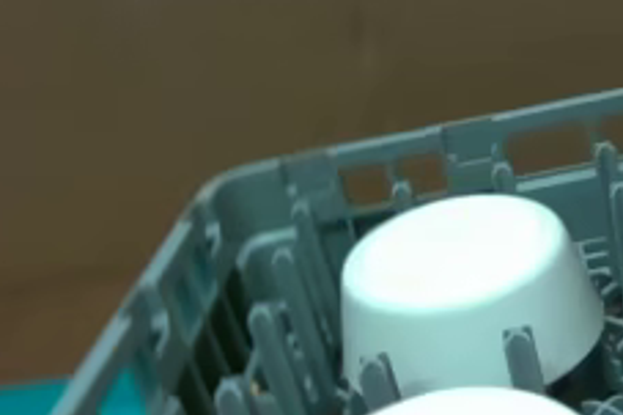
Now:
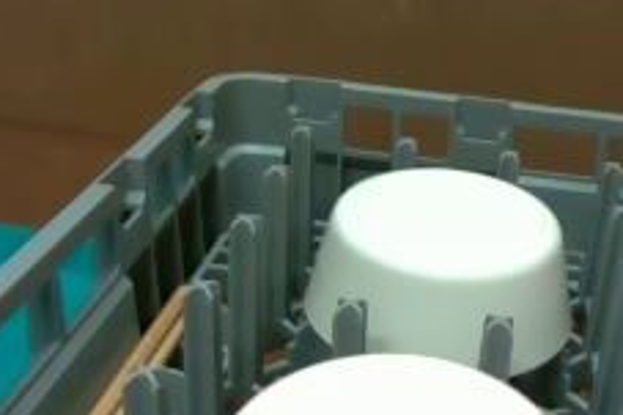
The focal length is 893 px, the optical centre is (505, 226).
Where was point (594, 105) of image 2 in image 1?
[578, 91]
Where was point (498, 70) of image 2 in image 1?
[475, 88]
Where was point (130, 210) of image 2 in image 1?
[157, 333]
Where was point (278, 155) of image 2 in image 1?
[289, 237]
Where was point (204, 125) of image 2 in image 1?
[211, 231]
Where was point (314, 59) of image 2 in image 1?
[302, 134]
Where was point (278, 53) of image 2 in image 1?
[268, 140]
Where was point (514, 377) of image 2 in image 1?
[556, 381]
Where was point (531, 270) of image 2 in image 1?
[539, 273]
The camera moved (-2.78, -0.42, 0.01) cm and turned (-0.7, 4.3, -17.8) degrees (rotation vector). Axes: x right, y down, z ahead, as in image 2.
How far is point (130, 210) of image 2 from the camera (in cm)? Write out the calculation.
In image 1: (157, 333)
Lens distortion: small
Corrected for the turn = (157, 333) rotated by (0.7, -4.3, 17.8) degrees = (63, 200)
Shift in x = 63 - 130 = -67 px
Pixels from centre = 63 - 505 = -442 px
Depth = (focal length * move right - pixels from centre * move ahead) / shift = (893 * (-2.78) - (-442) * 0.01) / (-67) = (-2482.54 - (-4.42)) / (-67) = -2478.12 / (-67) = 37.0 cm
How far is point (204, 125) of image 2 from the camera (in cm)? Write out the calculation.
In image 1: (211, 231)
Lens distortion: small
Corrected for the turn = (211, 231) rotated by (0.7, -4.3, 17.8) degrees = (150, 117)
Shift in x = 150 - 204 = -54 px
Pixels from centre = 150 - 505 = -355 px
Depth = (focal length * move right - pixels from centre * move ahead) / shift = (893 * (-2.78) - (-355) * 0.01) / (-54) = (-2482.54 - (-3.55)) / (-54) = -2478.99 / (-54) = 45.9 cm
